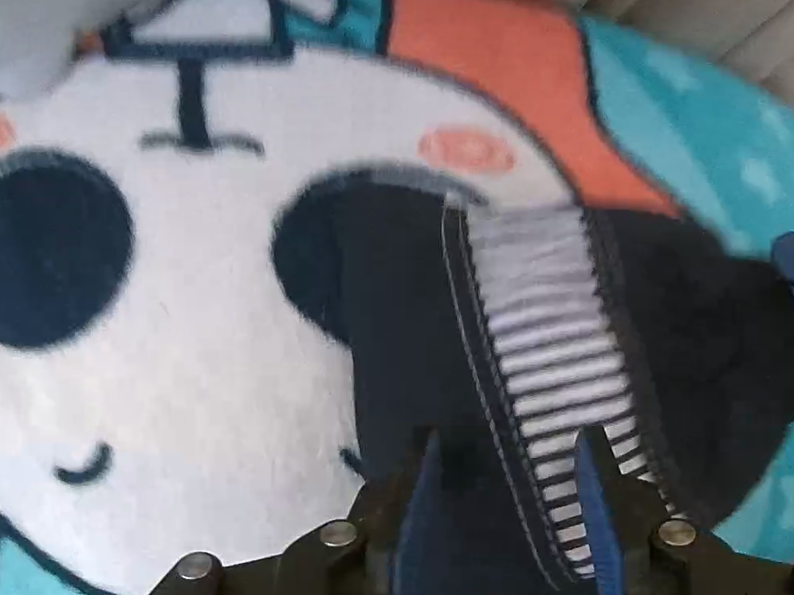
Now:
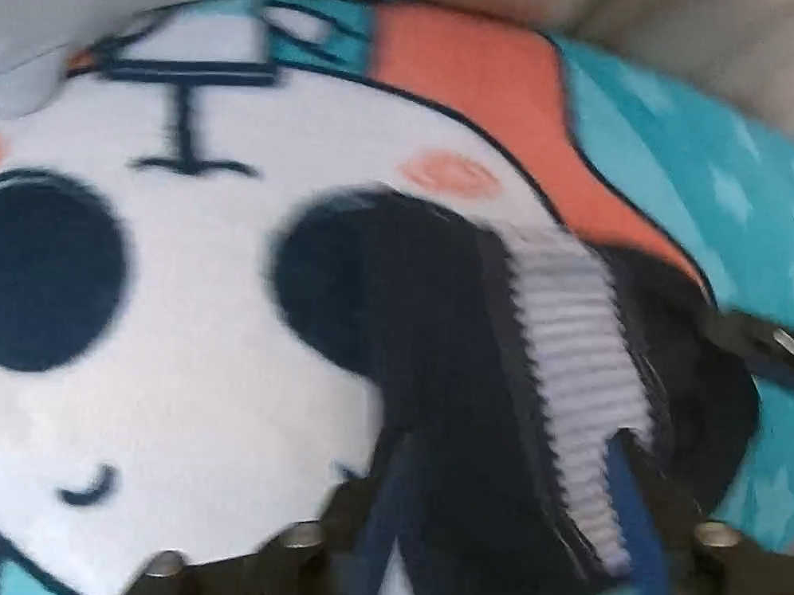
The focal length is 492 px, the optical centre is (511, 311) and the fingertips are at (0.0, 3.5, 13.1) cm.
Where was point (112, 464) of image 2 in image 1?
[109, 442]
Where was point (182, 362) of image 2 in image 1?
[183, 339]
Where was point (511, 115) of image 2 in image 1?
[530, 91]
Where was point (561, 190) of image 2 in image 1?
[582, 167]
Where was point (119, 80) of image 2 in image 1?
[128, 60]
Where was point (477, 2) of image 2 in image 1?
out of view
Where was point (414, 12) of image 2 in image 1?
out of view
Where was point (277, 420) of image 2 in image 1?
[278, 398]
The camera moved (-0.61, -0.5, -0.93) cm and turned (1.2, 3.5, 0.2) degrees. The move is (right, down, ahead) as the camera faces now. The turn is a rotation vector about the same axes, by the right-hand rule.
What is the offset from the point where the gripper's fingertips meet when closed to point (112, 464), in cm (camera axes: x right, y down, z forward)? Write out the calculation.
Match in image 1: (109, 442)
Lens distortion: large, but it mostly cancels out here
With the camera's turn undone = (109, 442) rotated by (-1.2, -3.5, -0.2) degrees = (54, 462)
Disparity in x = 54 - 112 = -58 px
Pixels from centre = 54 - 511 = -457 px
Depth = (focal length × move right - pixels from centre × move ahead) / disparity = (492 × (-0.61) - (-457) × (-0.93)) / (-58) = (-300.12 - 425.01) / (-58) = -725.13 / (-58) = 12.5 cm
Right of the camera ≈ -14.1 cm
Down from the camera ≈ 5.5 cm
From the fingertips = (right, down, depth) - fingertips = (-14.1, 5.5, 12.5) - (0.0, 3.5, 13.1) = (-14.1, 2.0, -0.6) cm
Between the fingers? no
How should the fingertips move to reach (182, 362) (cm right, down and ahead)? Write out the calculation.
Match in image 1: (183, 339)
Lens distortion: large, but it mostly cancels out here
With the camera's turn undone = (183, 339) rotated by (-1.2, -3.5, -0.2) degrees = (137, 352)
Disparity in x = 137 - 182 = -45 px
Pixels from centre = 137 - 511 = -374 px
Depth = (focal length × move right - pixels from centre × move ahead) / disparity = (492 × (-0.61) - (-374) × (-0.93)) / (-45) = (-300.12 - 347.82) / (-45) = -647.94 / (-45) = 14.4 cm
Right of the camera ≈ -11.5 cm
Down from the camera ≈ 1.8 cm
From the fingertips = (right, down, depth) - fingertips = (-11.5, 1.8, 14.4) - (0.0, 3.5, 13.1) = (-11.5, -1.7, 1.3) cm
Between the fingers? no
